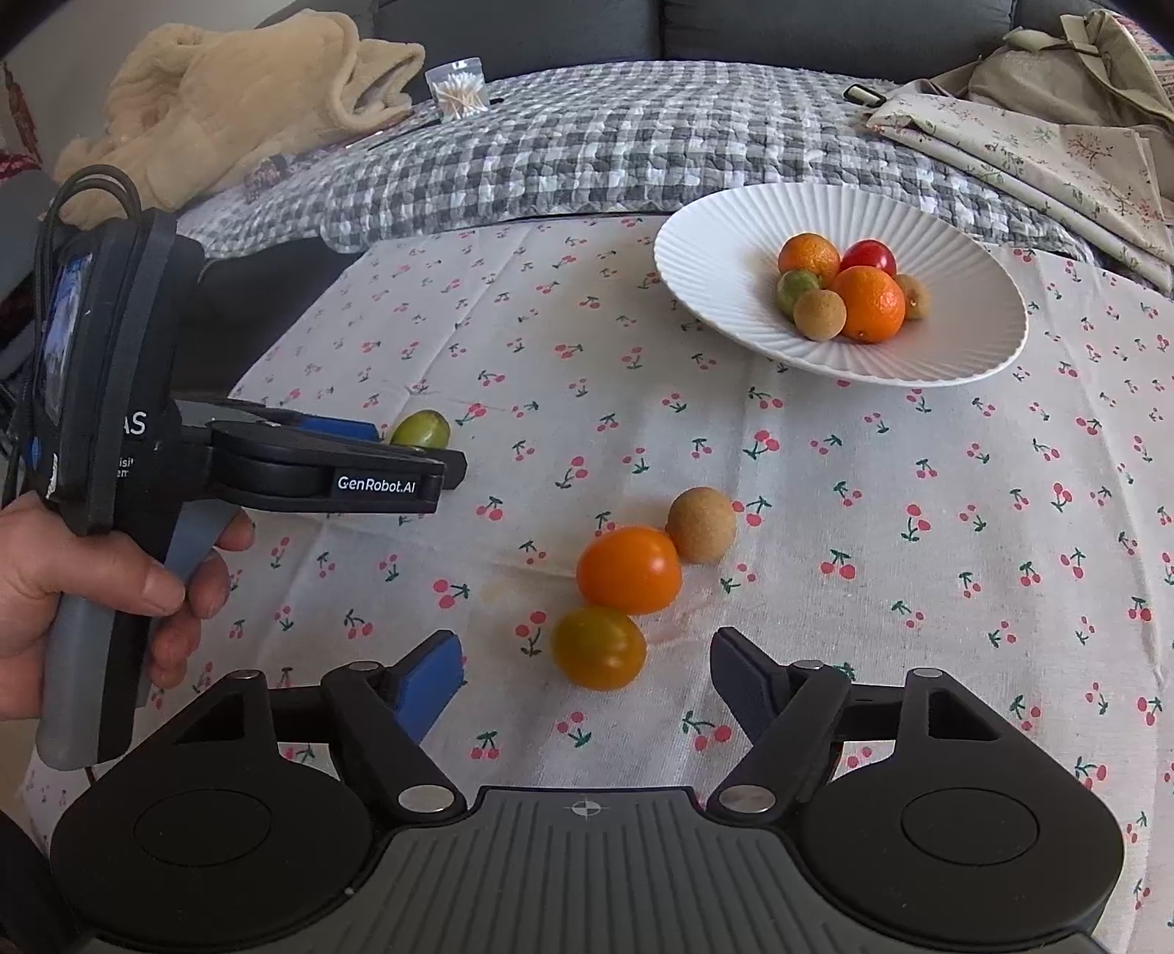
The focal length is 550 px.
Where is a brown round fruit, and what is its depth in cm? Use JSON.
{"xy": [701, 525], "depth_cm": 19.9}
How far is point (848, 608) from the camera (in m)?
0.19
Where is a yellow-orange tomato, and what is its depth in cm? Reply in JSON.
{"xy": [599, 648], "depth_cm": 17.5}
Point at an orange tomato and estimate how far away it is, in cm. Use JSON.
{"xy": [628, 569], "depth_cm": 18.8}
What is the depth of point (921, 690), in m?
0.08
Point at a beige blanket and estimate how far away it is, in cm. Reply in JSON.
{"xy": [243, 96], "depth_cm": 68.9}
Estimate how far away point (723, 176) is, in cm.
36.0
